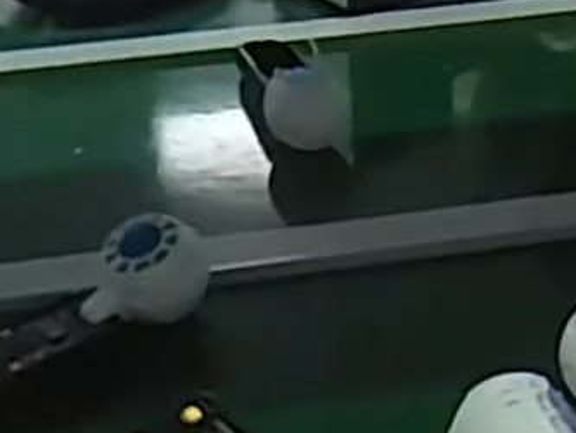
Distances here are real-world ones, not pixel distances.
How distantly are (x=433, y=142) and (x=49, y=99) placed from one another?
39.8cm

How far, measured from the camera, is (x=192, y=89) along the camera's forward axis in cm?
107.7

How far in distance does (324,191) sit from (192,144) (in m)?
0.148

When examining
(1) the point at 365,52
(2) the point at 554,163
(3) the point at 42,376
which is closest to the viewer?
(3) the point at 42,376

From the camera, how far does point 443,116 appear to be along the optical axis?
1.193m

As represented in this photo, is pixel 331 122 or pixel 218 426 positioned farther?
pixel 331 122

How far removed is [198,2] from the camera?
123.0 centimetres

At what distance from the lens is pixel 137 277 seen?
0.687 meters

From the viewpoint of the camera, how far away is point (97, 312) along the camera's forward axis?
69.3 cm

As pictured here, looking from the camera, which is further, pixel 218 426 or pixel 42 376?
pixel 42 376

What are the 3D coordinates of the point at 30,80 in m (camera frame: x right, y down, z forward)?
(-0.228, -0.120, 1.054)

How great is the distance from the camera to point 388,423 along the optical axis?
0.702 meters

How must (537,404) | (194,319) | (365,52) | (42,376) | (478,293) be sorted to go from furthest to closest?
(365,52)
(478,293)
(194,319)
(42,376)
(537,404)

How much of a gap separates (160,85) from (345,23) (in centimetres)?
18.4

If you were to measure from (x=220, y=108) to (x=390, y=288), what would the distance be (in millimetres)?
323

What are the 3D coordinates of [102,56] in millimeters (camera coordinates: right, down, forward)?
(-171, -148, 1101)

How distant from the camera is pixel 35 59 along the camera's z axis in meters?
1.086

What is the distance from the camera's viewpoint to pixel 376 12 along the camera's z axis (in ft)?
3.683

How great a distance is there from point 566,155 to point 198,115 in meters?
0.542

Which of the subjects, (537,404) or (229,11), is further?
(229,11)

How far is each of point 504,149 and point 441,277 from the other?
0.556 meters

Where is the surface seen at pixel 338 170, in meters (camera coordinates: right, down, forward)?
(0.038, -0.035, 0.906)

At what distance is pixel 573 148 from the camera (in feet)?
4.594
